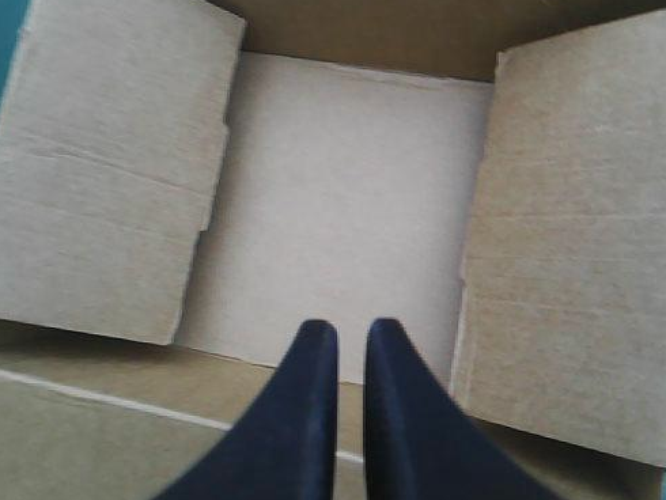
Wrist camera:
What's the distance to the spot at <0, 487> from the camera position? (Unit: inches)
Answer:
10.1 inches
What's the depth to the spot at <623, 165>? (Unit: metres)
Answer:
0.261 metres
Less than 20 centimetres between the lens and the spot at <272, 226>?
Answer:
no
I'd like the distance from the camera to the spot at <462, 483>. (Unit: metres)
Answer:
0.073 metres
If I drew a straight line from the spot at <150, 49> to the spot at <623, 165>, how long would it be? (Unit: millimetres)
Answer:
217 millimetres
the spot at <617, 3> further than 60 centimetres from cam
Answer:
no
